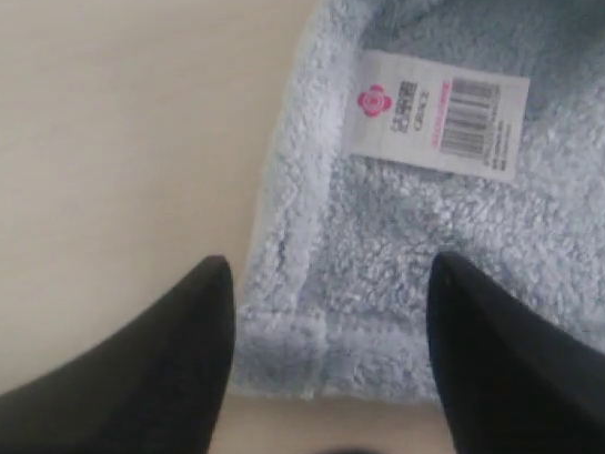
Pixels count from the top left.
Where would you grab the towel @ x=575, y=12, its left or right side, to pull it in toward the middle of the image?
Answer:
left
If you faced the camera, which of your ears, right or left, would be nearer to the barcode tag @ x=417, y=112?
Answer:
left
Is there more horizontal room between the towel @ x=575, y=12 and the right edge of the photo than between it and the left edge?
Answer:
no
